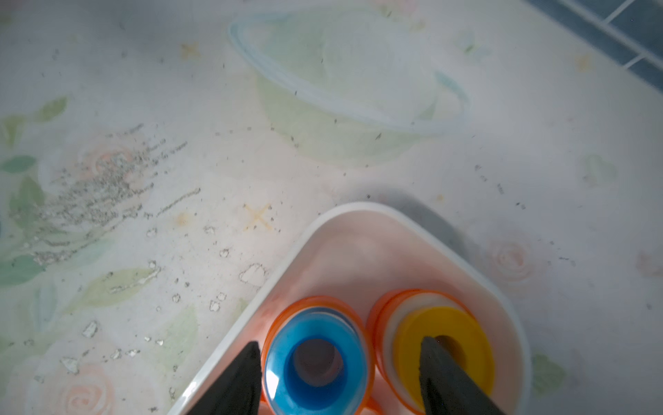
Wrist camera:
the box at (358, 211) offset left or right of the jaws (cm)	right: 1.5
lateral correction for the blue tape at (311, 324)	left
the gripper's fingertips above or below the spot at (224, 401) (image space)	above
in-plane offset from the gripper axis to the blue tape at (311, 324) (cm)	left: 1.5 / down: 3.0
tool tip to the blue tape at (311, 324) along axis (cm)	3.6
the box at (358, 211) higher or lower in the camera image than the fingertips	higher
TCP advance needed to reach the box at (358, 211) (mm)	79
